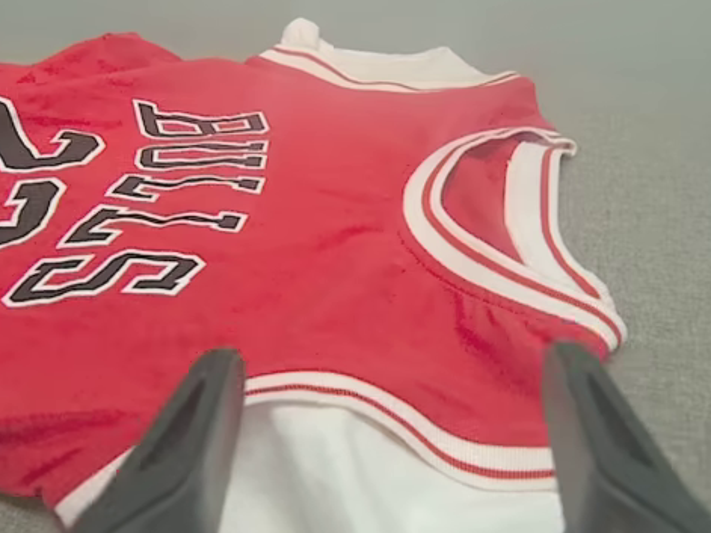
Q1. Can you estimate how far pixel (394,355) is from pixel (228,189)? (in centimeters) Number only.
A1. 12.1

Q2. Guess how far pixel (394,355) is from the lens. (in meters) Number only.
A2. 0.226

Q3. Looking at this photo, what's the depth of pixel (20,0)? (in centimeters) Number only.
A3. 92.4

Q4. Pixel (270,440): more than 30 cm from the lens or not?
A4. no

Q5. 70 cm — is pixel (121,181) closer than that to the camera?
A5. yes

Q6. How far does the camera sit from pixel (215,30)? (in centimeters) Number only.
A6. 87.1

